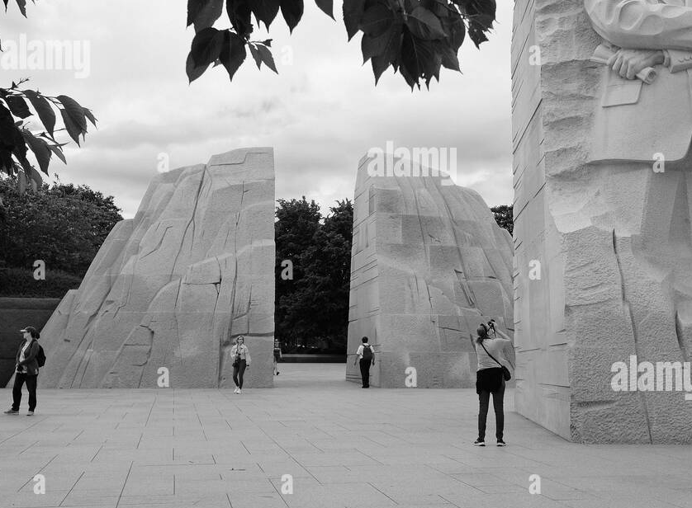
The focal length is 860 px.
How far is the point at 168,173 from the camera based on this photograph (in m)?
23.9

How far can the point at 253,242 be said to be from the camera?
21734 millimetres

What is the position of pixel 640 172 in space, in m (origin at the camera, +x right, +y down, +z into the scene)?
(3.44, -0.95, 9.76)

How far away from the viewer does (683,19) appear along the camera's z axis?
9.45 metres

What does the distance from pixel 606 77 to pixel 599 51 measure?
36cm

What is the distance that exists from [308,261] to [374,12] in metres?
41.2

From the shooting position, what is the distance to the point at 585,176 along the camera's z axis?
1010cm

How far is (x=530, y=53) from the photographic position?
11040 millimetres

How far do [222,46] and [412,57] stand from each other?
0.57 metres

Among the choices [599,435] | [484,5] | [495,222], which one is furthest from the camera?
[495,222]

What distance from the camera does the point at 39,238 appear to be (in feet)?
119

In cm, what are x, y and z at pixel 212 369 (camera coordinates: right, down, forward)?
(-306, 265, 2028)

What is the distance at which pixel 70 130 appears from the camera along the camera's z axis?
3.64 m

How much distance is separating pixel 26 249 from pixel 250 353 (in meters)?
18.7

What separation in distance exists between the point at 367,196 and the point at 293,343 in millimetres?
24618

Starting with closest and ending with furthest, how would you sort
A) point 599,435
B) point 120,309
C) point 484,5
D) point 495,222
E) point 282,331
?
point 484,5 < point 599,435 < point 120,309 < point 495,222 < point 282,331

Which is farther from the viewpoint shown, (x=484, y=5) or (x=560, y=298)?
(x=560, y=298)

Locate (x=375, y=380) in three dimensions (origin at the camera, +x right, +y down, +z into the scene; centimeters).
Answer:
(76, 324, 2218)

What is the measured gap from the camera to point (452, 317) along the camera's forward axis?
2251 cm

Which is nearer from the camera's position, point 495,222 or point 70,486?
point 70,486

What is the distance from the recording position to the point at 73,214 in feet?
136

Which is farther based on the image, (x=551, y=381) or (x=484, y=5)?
(x=551, y=381)

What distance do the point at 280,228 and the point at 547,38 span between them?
37551 mm
